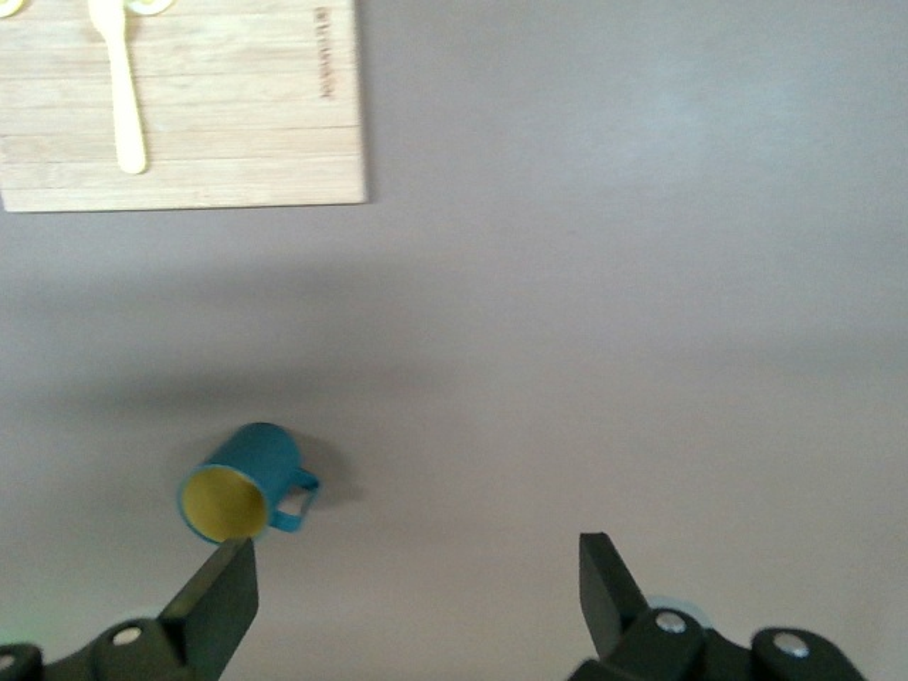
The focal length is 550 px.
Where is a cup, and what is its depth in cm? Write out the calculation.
Pixel: (231, 495)
Endpoints: (203, 536), (299, 452)
Apparent size = √((299 − 203)² + (536 − 452)²) = 128 px
Physical size ≈ 11.2 cm
Depth = focal length × physical size / apparent size = 550 × 11.2 / 128 = 48.1 cm
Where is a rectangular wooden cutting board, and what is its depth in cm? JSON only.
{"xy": [247, 84], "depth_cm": 44.9}
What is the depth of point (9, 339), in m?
0.542
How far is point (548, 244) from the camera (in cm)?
49.3
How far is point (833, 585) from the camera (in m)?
0.576
